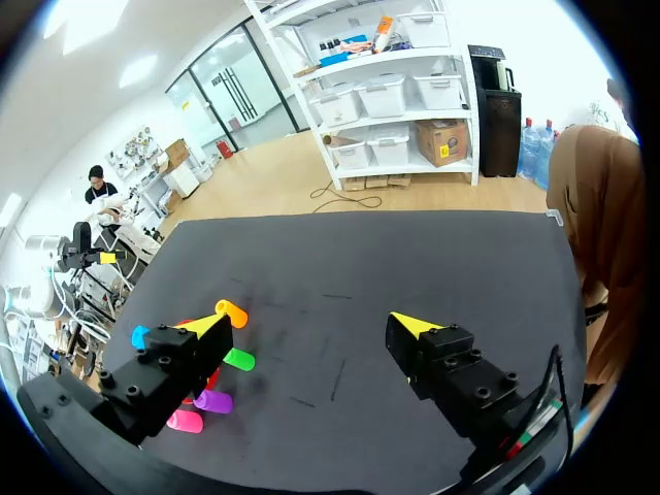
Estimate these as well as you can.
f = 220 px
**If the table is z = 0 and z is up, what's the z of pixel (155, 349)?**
237 mm

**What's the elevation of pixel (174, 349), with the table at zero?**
233 mm

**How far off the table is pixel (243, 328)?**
0 mm

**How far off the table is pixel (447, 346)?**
195 mm

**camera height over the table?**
280 mm

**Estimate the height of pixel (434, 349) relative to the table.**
197 mm

